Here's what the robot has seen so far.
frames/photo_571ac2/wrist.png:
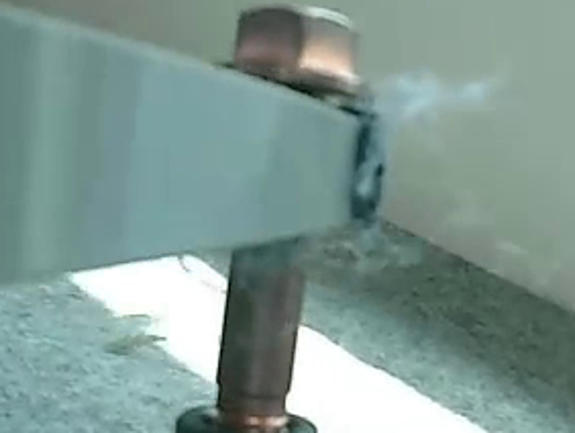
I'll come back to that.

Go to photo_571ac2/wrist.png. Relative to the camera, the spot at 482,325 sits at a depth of 459 mm.
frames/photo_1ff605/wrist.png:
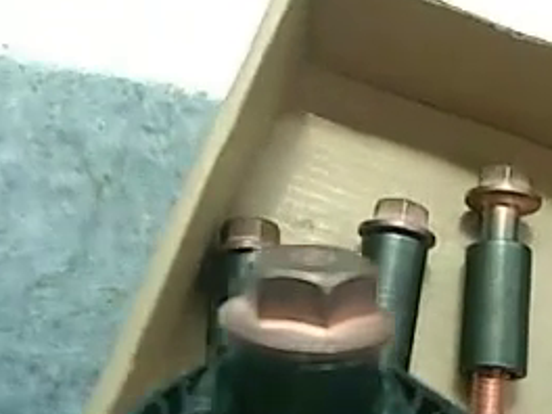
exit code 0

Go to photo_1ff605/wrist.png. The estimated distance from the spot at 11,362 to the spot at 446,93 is 136 mm.
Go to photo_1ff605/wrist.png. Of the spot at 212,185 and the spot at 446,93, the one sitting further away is the spot at 446,93.
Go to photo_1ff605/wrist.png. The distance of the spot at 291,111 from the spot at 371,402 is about 167 mm.
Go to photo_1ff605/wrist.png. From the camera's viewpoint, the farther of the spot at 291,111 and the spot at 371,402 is the spot at 291,111.
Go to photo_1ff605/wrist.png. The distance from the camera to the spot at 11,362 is 240 mm.
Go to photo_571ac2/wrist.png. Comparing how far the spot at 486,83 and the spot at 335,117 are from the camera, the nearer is the spot at 335,117.
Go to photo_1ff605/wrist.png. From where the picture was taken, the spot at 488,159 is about 268 mm away.
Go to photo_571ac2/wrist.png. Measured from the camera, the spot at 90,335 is 383 mm away.
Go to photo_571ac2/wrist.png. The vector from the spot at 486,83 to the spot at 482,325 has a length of 133 mm.
